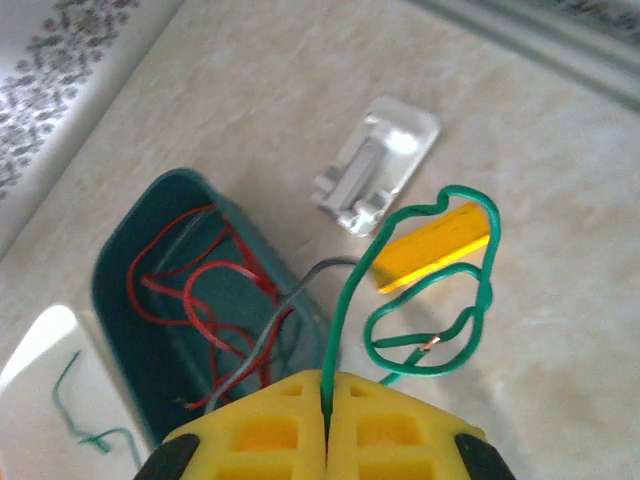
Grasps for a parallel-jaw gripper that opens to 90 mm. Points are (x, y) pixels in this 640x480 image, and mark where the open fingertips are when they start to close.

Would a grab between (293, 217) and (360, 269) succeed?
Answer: No

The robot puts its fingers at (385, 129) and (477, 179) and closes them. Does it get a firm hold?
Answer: No

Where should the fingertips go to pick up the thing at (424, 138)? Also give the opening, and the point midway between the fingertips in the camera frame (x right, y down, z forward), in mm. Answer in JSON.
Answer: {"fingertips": [[337, 145], [418, 188]], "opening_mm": 85, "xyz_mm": [45, -64, 323]}

